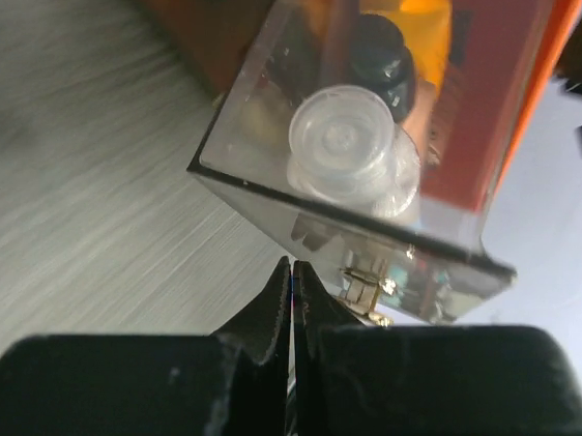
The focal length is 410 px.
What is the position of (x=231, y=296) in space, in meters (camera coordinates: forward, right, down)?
(0.307, -0.044, 0.059)

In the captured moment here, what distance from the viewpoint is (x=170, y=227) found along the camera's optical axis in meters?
0.221

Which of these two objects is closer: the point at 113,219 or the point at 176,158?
the point at 113,219

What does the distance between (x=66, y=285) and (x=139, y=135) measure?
72 millimetres

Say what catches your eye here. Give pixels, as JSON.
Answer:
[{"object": "clear bottle", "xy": [341, 148]}]

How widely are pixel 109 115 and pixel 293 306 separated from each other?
0.118m

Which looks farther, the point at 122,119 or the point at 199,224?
the point at 199,224

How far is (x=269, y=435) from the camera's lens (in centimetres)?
6.4

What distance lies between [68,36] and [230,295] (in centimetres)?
20.5

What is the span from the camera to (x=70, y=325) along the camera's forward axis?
183 mm

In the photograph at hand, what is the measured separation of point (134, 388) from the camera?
0.105 feet

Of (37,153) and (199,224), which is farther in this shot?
(199,224)

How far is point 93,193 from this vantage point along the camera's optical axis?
0.172 meters

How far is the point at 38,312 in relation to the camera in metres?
0.167

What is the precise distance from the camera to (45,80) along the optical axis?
0.140m

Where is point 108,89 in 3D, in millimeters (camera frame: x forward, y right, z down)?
(163, -73, -51)

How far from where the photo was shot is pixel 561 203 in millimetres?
531

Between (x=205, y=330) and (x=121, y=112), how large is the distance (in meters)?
0.170
